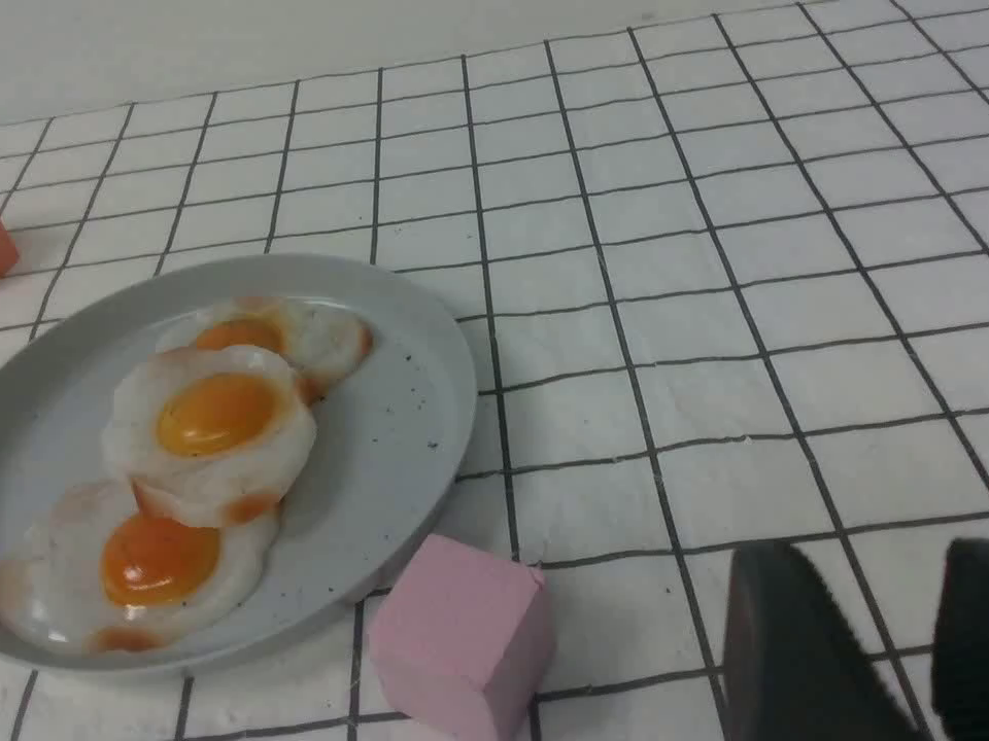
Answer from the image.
### width of one of the eggs?
about 74 millimetres

### camera to the eggs distance pls
about 313 millimetres

### Tell me the distance from the viewpoint to the pink cube.
about 227 millimetres

